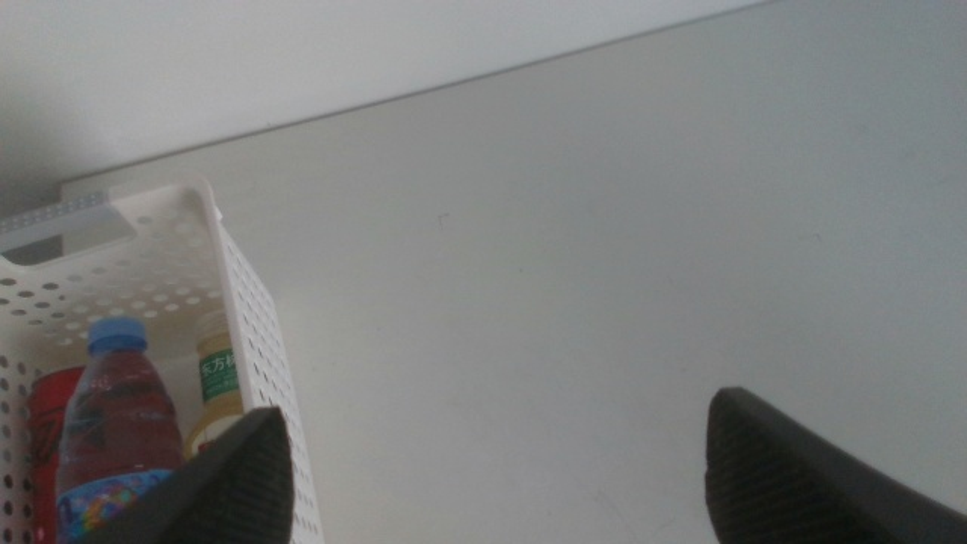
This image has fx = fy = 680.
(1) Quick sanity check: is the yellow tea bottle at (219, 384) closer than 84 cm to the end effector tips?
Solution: yes
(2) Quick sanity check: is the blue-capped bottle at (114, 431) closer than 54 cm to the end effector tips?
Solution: yes
